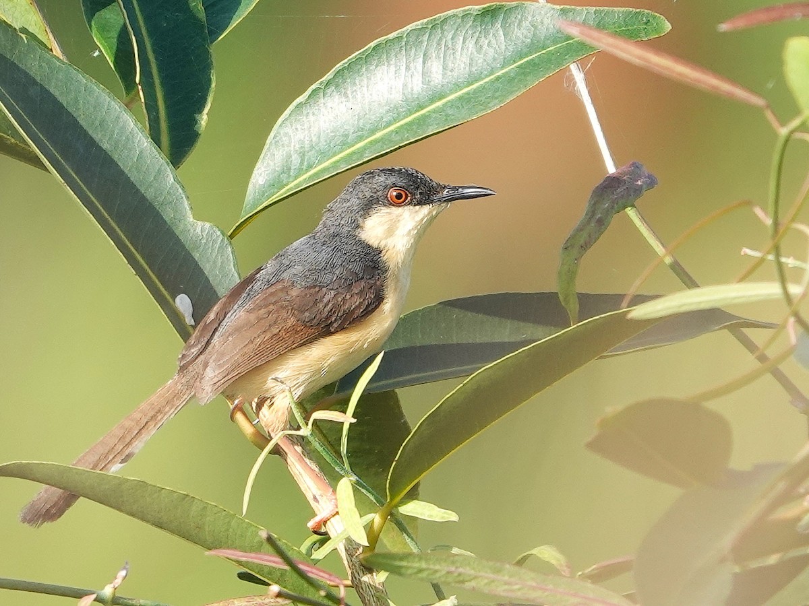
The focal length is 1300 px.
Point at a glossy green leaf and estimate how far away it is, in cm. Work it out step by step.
Pixel: (505, 334)
Endpoints: (340, 380), (770, 324)
Apparent span = sqrt((770 - 340)**2 + (380 - 324)**2) = 434 px
True span ~ 8.1 cm
Distance = focal length * true span / apparent span = 1300 * 8.1 / 434 = 24.3 cm
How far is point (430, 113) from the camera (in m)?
0.237
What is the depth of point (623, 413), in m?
0.159
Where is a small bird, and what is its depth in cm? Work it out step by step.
Pixel: (292, 316)
Endpoints: (30, 524), (483, 187)
Apparent span = sqrt((483 - 30)**2 + (524 - 187)**2) = 565 px
True span ~ 13.2 cm
Distance = focal length * true span / apparent span = 1300 * 13.2 / 565 = 30.4 cm
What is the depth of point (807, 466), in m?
0.150
